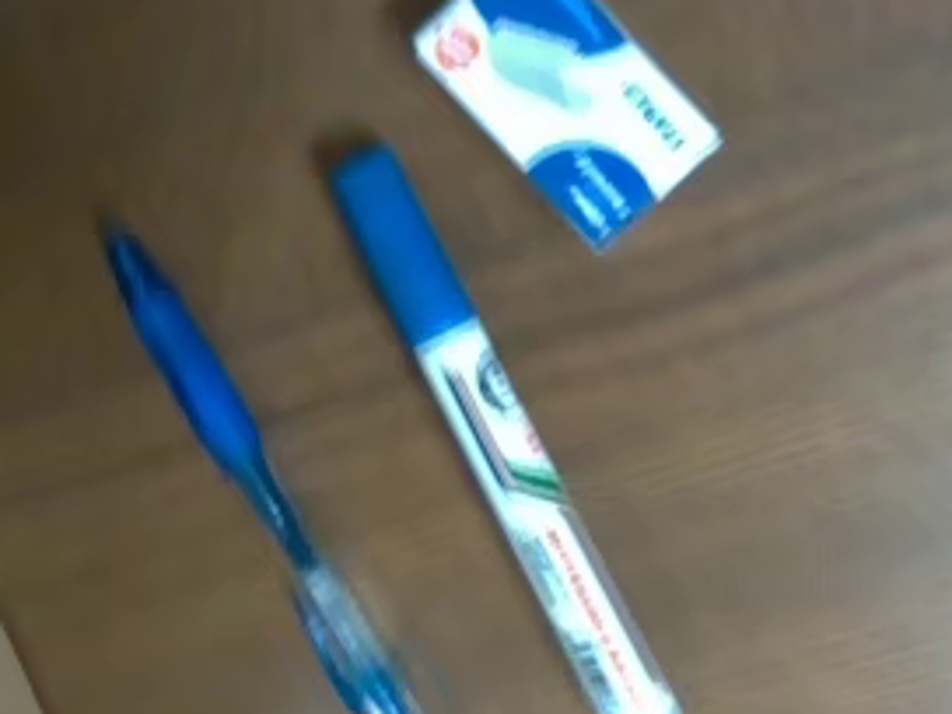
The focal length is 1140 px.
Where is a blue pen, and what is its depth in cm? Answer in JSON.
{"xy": [358, 663], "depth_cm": 25.3}
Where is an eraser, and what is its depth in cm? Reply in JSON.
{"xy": [530, 50], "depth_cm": 20.8}
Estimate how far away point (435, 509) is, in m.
0.249
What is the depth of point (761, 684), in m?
0.243
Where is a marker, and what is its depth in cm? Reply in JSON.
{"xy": [414, 274], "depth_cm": 22.4}
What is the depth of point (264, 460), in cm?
24.8
